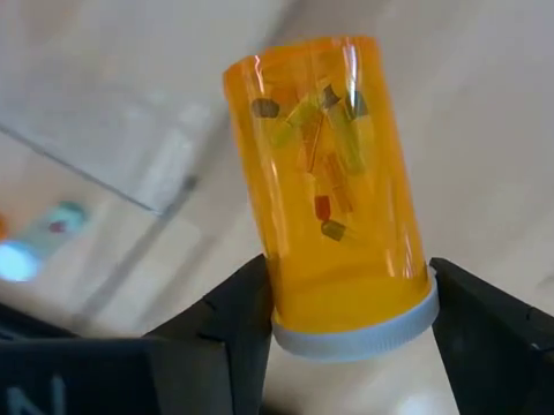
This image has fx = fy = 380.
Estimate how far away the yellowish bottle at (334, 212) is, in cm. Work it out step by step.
Real size ≈ 7.0 cm
Opposite edges: (300, 44), (365, 357)
Apparent size = √((365 - 300)² + (357 - 44)²) = 320 px
Distance = focal length × real size / apparent size = 380 × 7.0 / 320 = 8.3 cm
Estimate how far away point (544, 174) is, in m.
0.26
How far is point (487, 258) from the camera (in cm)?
29.6
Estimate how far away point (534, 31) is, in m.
0.22
